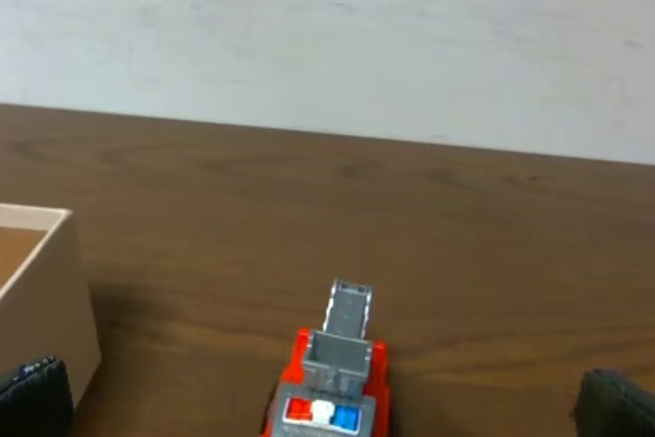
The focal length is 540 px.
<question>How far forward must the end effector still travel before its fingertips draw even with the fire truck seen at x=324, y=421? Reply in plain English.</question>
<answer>For the fingertips to be even with the fire truck seen at x=324, y=421, the arm must advance 8.4 centimetres.</answer>
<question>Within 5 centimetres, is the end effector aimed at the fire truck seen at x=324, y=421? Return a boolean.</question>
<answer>false</answer>
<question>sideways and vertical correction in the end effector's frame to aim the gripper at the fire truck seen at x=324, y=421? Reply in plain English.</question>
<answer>In the gripper's own frame, pointing the fingers straight at the fire truck seen at x=324, y=421 calls for a shift of 0.2 centimetres right and 9.0 centimetres down.</answer>
